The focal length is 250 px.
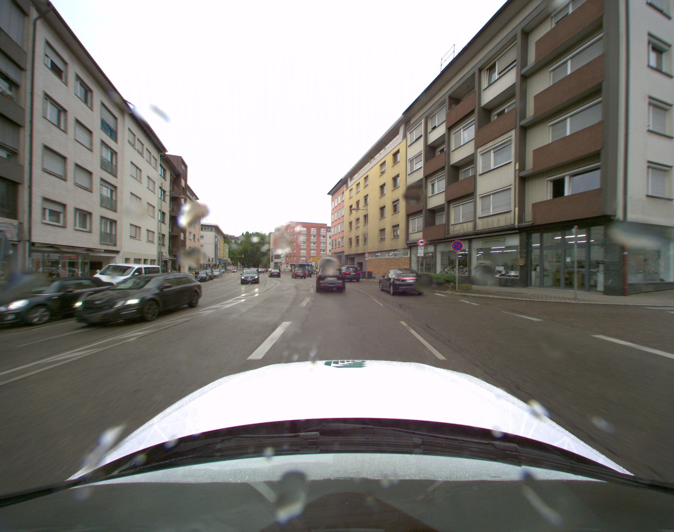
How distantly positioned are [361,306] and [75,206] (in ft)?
66.5

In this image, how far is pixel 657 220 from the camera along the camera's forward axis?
11730 mm

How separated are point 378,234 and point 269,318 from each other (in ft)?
86.5

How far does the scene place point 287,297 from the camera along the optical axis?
13.0 metres

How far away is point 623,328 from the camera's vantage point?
18.9 ft

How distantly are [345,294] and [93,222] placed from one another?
19.5m

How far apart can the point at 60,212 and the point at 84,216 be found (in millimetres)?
3157

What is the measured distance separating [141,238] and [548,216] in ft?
113

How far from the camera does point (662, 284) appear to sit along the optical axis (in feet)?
39.1

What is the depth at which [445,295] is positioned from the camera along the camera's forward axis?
1295cm

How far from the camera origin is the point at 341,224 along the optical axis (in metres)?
48.7

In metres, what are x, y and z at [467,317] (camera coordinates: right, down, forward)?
(3.63, 1.51, 7.26)

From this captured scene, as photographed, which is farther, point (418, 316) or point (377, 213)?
point (377, 213)

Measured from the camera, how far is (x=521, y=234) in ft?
49.0

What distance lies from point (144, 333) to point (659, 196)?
847 inches

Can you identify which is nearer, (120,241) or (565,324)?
(565,324)

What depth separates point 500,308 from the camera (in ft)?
28.4

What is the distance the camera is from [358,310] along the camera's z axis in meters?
8.73

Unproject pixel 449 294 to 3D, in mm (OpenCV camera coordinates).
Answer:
(5336, 1465, 12418)

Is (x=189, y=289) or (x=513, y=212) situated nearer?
(x=189, y=289)

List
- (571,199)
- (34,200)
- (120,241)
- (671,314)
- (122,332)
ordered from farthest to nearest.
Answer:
1. (120,241)
2. (34,200)
3. (571,199)
4. (671,314)
5. (122,332)

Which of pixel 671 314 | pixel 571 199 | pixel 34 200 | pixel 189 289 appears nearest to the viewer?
pixel 671 314

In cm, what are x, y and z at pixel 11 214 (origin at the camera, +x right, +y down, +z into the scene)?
(-1616, -243, 1233)
